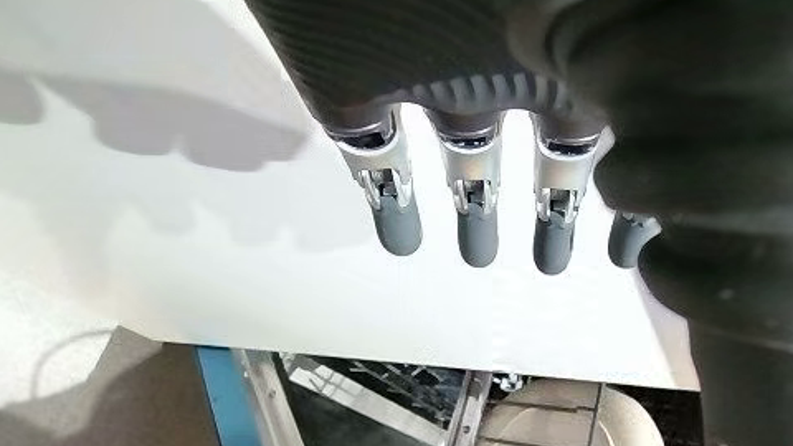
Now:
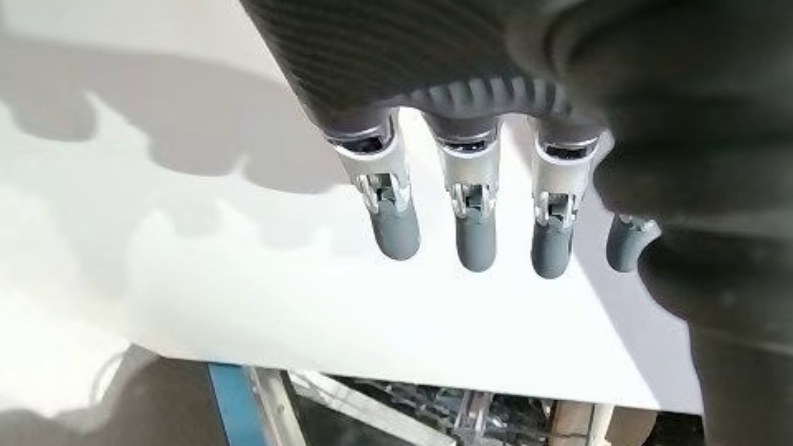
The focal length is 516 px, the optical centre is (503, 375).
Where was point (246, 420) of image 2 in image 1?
[237, 407]
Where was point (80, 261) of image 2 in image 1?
[58, 228]
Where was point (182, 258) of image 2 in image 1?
[168, 222]
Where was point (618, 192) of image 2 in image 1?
on the gripper
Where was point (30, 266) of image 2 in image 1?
[6, 235]
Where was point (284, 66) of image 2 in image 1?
on the gripper
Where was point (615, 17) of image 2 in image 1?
on the gripper
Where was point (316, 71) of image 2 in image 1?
on the gripper
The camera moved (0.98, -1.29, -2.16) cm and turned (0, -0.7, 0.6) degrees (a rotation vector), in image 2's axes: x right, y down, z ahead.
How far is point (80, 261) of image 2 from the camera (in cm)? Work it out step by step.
In image 1: (58, 228)
Lens distortion: small
Without the rotation = (58, 228) rotated by (0, 0.7, -0.6) degrees = (67, 234)
Disparity in y = 234 − 261 = -27 px
Pixels from centre = 234 − 375 = -141 px
Depth = (focal length × move down − pixels from centre × move ahead) / disparity = (516 × (-1.29) − (-141) × (-2.16)) / (-27) = (-665.64 − 304.56) / (-27) = -970.2 / (-27) = 35.9 cm
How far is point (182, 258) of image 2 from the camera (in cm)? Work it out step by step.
In image 1: (168, 222)
Lens distortion: small
Without the rotation = (168, 222) rotated by (0, 0.7, -0.6) degrees = (175, 227)
Disparity in y = 227 − 258 = -31 px
Pixels from centre = 227 − 375 = -148 px
Depth = (focal length × move down − pixels from centre × move ahead) / disparity = (516 × (-1.29) − (-148) × (-2.16)) / (-31) = (-665.64 − 319.68) / (-31) = -985.32 / (-31) = 31.8 cm
